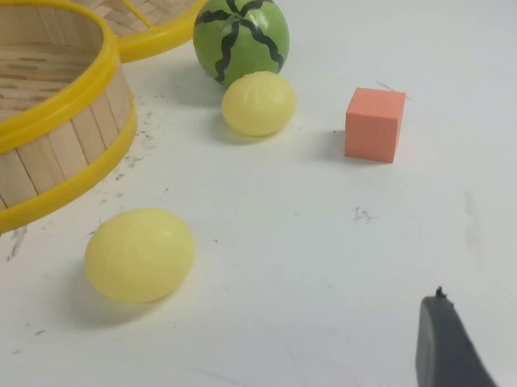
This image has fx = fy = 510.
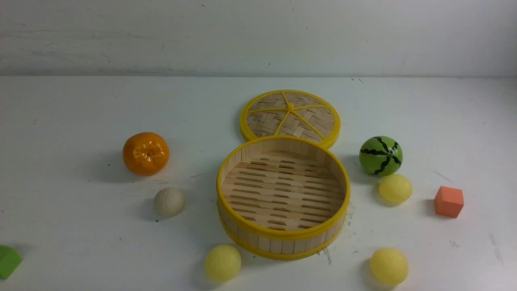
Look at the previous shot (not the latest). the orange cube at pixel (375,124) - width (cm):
3.5
